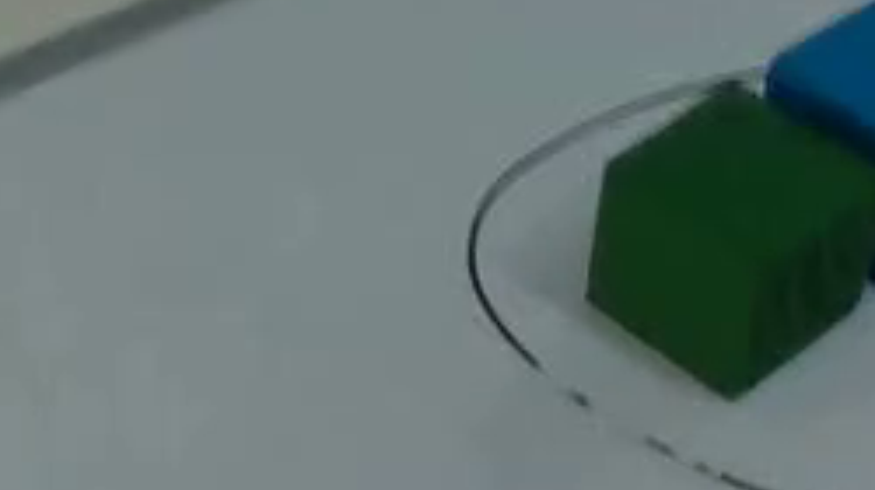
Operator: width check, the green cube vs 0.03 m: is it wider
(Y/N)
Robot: Y
